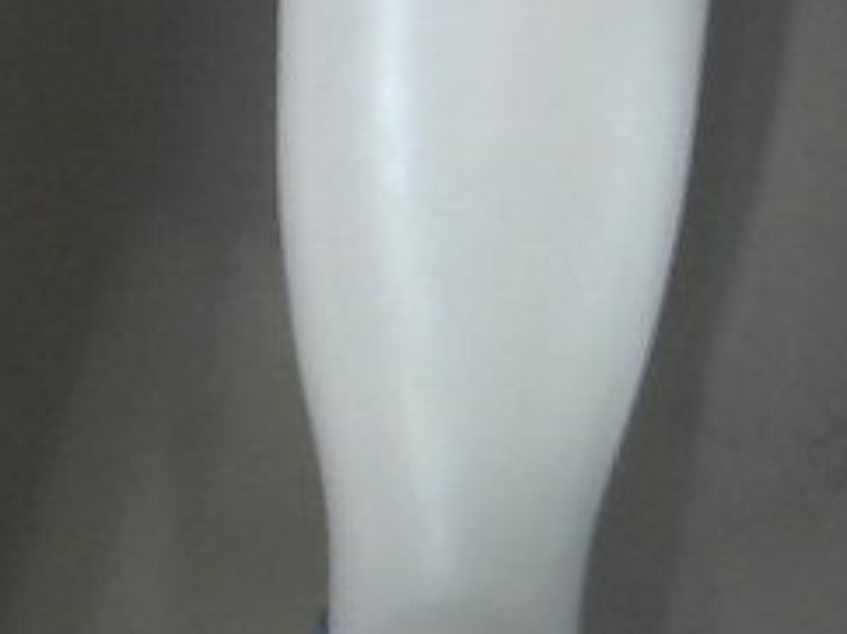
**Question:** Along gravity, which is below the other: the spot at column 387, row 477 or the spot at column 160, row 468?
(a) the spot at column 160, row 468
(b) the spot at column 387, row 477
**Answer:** a

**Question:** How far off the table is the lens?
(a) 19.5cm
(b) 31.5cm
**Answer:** a

